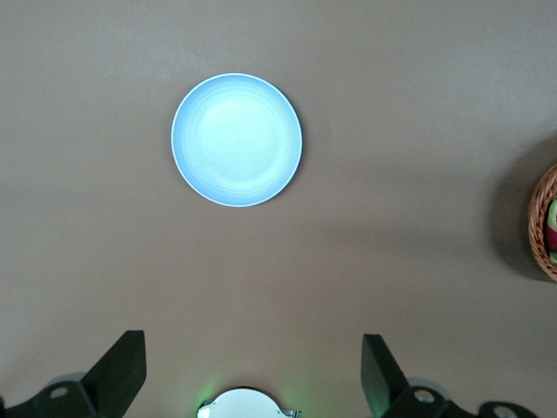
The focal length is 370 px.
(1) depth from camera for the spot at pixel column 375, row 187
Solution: 58.8 centimetres.
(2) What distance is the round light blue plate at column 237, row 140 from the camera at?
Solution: 57.4 centimetres.
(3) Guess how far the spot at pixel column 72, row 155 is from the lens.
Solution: 60.1 centimetres.
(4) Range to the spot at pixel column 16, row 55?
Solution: 56.5 centimetres.
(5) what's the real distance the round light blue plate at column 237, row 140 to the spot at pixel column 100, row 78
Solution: 23.2 centimetres.
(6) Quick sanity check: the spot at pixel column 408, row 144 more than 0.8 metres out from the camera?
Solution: No.
